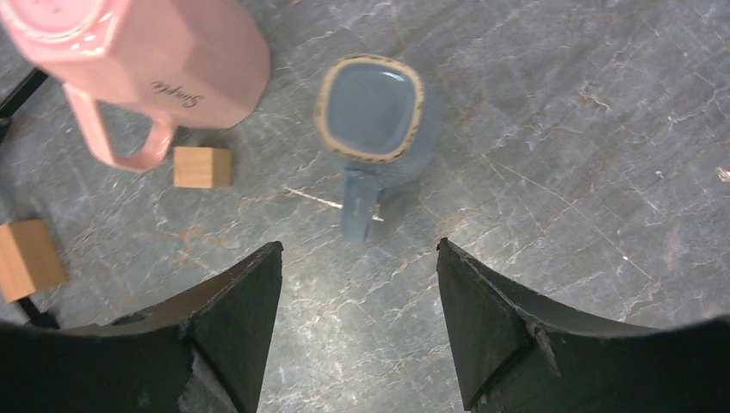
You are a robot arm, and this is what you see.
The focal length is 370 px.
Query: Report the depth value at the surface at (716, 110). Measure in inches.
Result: Approx. 8.4 inches.
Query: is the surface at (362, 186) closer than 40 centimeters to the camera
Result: Yes.
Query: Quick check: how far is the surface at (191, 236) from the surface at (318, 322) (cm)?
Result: Approx. 10.6 centimeters.
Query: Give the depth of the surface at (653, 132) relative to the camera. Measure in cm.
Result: Approx. 21.8 centimeters.
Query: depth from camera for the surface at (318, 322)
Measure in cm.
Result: Approx. 25.1 centimeters.
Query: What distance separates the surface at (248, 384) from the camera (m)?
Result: Approx. 0.103 meters.
